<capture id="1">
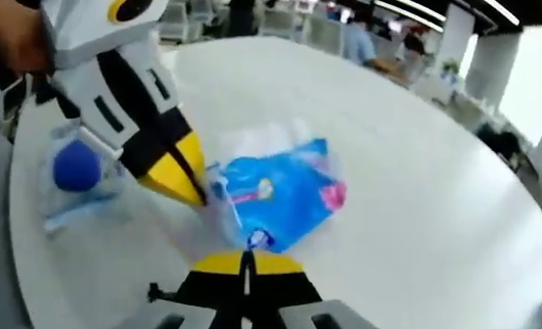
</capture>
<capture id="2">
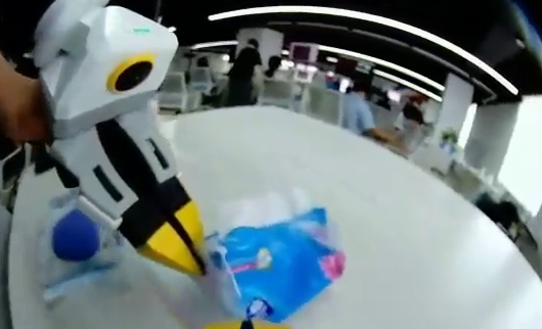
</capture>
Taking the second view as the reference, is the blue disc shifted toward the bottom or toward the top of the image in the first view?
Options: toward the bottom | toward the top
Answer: toward the top
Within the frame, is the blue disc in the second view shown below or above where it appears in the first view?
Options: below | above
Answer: below
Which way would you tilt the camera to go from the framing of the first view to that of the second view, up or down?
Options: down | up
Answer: up
